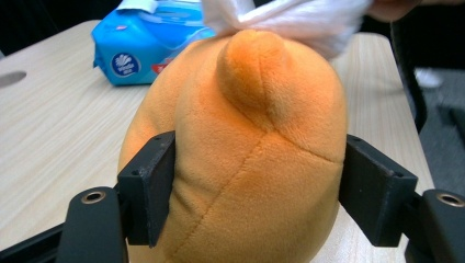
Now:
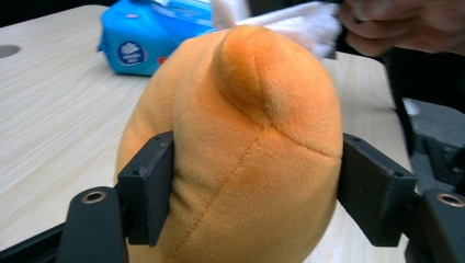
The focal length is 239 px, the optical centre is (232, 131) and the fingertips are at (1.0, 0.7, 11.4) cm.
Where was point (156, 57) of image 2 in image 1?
[149, 65]
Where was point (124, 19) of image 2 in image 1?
[114, 32]
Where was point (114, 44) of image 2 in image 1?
[108, 58]
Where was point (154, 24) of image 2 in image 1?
[143, 33]
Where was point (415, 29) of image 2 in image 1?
out of view
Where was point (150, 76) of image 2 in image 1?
[149, 82]
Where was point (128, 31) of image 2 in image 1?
[119, 43]
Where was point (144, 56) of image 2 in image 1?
[138, 65]
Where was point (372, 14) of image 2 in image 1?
out of view
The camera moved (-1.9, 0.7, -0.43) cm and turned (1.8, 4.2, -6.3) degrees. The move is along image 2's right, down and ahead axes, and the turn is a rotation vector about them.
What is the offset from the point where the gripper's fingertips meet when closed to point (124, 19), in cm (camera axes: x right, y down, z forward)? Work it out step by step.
In image 1: (114, 32)
Lens distortion: small
Corrected for the turn = (114, 32) rotated by (-1.8, -4.2, 6.3) degrees = (105, 24)
Shift in x = 105 - 124 = -19 px
Pixels from centre = 105 - 232 = -127 px
Depth = (focal length · move right - pixels from centre · move ahead) / shift = (239 · (-1.9) - (-127) · (-0.43)) / (-19) = (-454.1 - 54.61) / (-19) = -508.71 / (-19) = 26.8 cm
Right of the camera ≈ -12.3 cm
Down from the camera ≈ -12.8 cm
Offset = (right, down, depth) - fingertips = (-12.3, -12.8, 26.8) - (1.0, 0.7, 11.4) = (-13.3, -13.5, 15.4) cm
Between the fingers? no
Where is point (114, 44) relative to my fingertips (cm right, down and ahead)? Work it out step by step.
In image 1: (108, 58)
Lens distortion: small
Corrected for the turn = (108, 58) rotated by (-1.8, -4.2, 6.3) degrees = (95, 49)
Shift in x = 95 - 114 = -19 px
Pixels from centre = 95 - 232 = -137 px
Depth = (focal length · move right - pixels from centre · move ahead) / shift = (239 · (-1.9) - (-137) · (-0.43)) / (-19) = (-454.1 - 58.91) / (-19) = -513.01 / (-19) = 27.0 cm
Right of the camera ≈ -13.5 cm
Down from the camera ≈ -10.0 cm
Offset = (right, down, depth) - fingertips = (-13.5, -10.0, 27.0) - (1.0, 0.7, 11.4) = (-14.5, -10.7, 15.6) cm
Between the fingers? no
